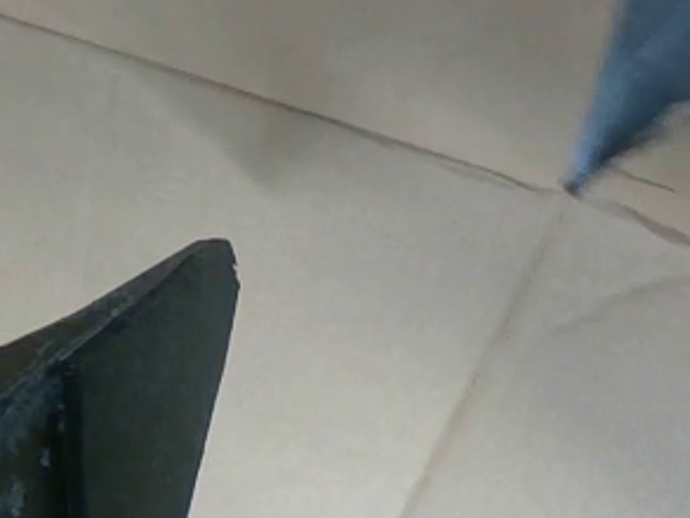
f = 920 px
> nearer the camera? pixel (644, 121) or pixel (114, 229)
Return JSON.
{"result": "pixel (644, 121)"}
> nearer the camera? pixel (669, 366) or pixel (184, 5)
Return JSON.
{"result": "pixel (184, 5)"}
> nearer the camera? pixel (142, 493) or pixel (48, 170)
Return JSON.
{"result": "pixel (142, 493)"}
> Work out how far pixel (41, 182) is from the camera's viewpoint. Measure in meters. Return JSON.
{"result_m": 0.18}
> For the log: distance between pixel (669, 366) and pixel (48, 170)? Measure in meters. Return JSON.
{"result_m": 0.13}
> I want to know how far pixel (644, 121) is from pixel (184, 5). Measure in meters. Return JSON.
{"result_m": 0.08}
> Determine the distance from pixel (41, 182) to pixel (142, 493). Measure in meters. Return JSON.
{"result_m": 0.08}
